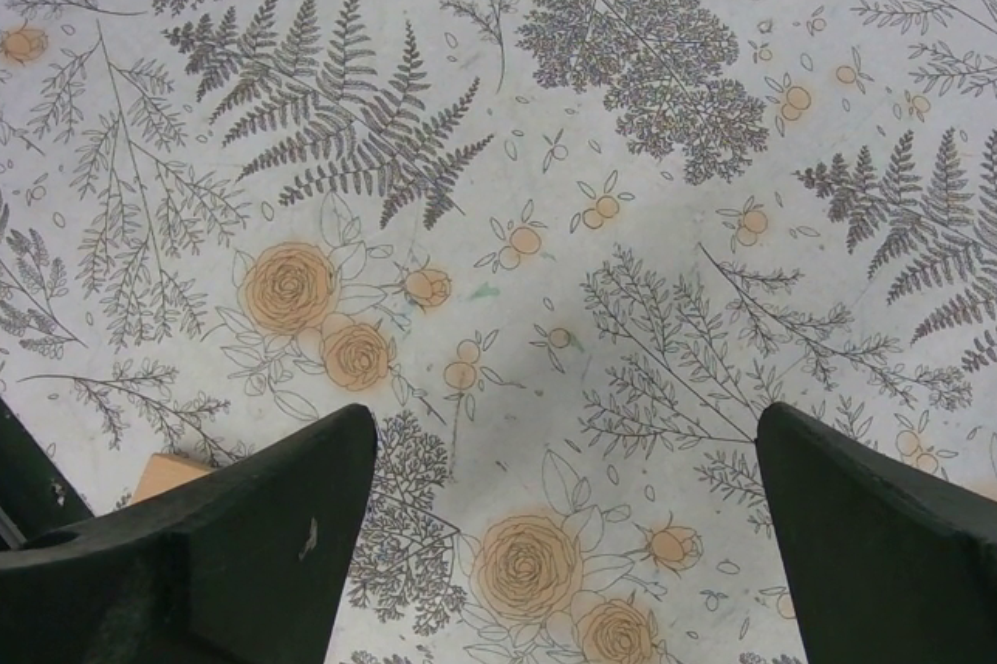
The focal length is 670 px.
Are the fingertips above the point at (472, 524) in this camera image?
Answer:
yes
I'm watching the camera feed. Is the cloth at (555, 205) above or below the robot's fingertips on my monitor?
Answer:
above
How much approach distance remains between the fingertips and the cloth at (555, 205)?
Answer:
140 mm
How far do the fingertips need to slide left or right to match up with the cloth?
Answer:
5 mm to the left
